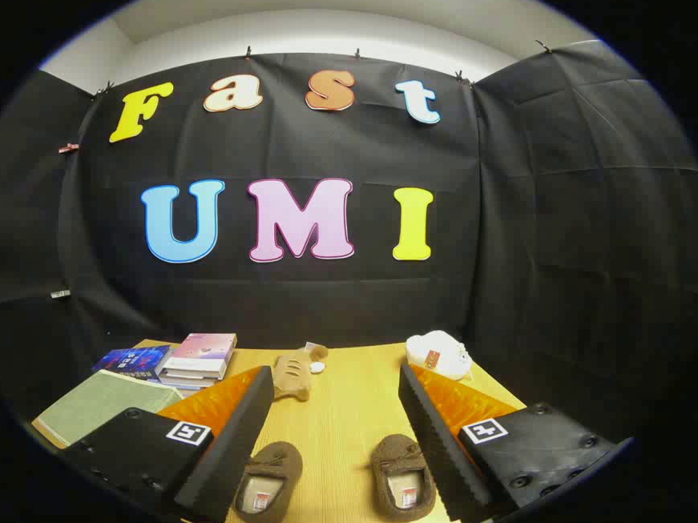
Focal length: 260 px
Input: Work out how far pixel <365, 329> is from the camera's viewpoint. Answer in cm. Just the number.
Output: 94
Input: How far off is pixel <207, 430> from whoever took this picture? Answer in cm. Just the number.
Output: 6
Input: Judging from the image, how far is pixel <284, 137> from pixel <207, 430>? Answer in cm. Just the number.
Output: 93
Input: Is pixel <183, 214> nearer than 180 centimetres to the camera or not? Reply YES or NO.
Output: YES
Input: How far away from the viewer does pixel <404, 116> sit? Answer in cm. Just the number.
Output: 87
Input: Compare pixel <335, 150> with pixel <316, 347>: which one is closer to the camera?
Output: pixel <316, 347>
